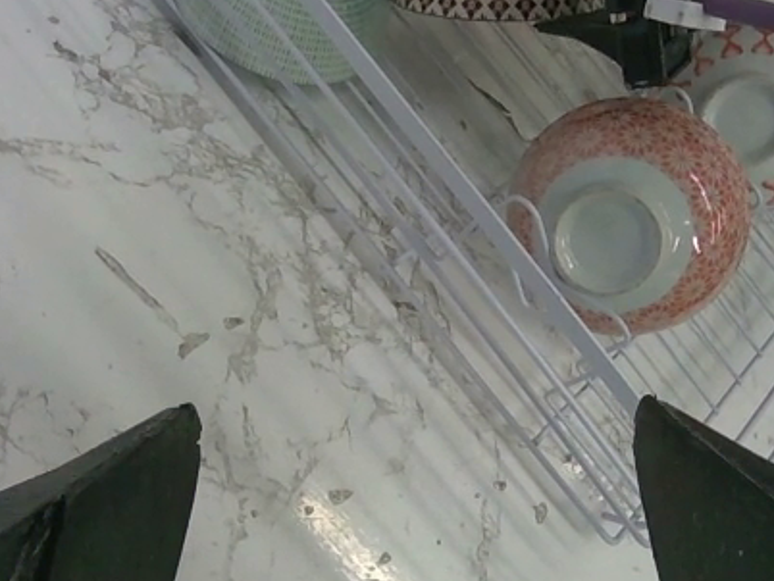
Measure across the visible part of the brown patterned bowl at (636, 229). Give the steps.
True size ≈ 10.6 cm
Opposite edges: (564, 117), (709, 301)
Size in pixels = √((709 - 564)² + (301 - 117)²) = 234 px
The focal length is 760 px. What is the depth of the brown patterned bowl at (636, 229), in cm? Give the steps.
Depth = focal length · true size / size in pixels = 760 · 10.6 / 234 = 34.4 cm
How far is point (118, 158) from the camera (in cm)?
34.1
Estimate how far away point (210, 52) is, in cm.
38.2
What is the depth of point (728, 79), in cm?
40.0
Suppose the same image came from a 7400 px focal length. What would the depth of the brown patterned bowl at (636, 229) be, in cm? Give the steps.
Depth = focal length · true size / size in pixels = 7400 · 10.6 / 234 = 335.2 cm
